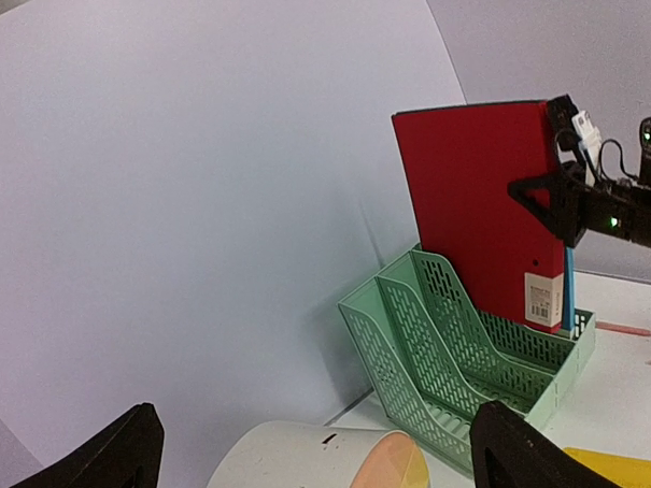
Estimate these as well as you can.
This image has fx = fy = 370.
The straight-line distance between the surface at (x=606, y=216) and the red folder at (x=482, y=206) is 17.2 cm.
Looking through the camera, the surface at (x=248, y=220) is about 57.4 cm away.
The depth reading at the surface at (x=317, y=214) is 64.1 cm.
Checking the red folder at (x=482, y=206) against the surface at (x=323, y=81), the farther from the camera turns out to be the surface at (x=323, y=81).
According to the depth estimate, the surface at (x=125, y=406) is 48.9 cm from the camera.
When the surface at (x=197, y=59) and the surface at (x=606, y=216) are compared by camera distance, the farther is the surface at (x=197, y=59).
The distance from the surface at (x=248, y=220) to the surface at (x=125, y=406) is 36.9 cm.
